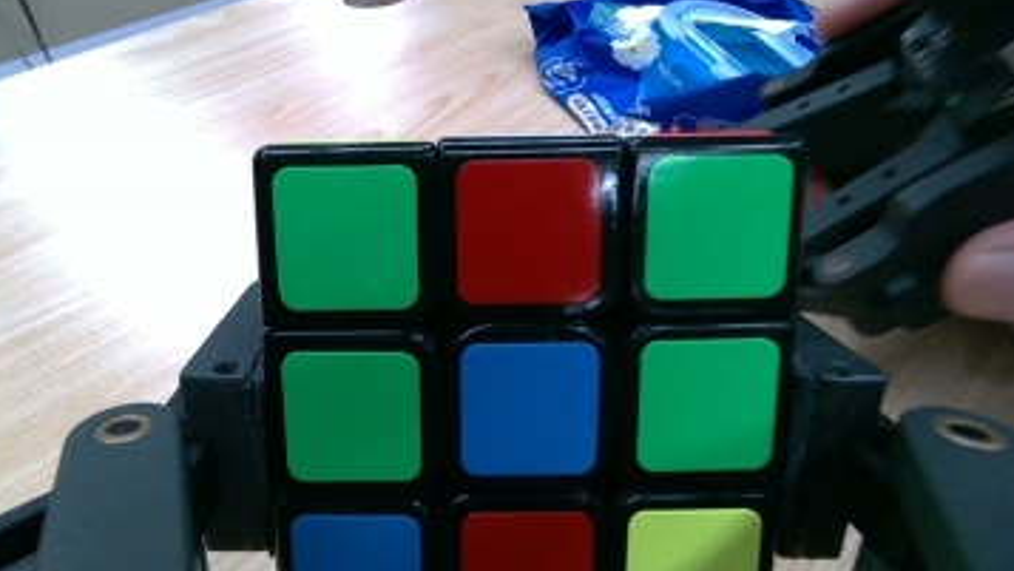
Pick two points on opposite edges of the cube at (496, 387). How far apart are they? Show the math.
Actual span ≈ 6.2 cm
Opposite edges: (265, 387), (788, 387)
Apparent span = 788 − 265 = 523 px
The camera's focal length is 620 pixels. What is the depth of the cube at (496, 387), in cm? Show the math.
Depth = focal length × actual span / apparent span = 620 × 6.2 / 523 = 7.3 cm
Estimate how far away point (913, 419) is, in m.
0.070
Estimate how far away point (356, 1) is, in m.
0.453
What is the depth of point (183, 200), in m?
0.274
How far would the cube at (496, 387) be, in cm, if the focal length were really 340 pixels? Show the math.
Depth = focal length × actual span / apparent span = 340 × 6.2 / 523 = 4.0 cm
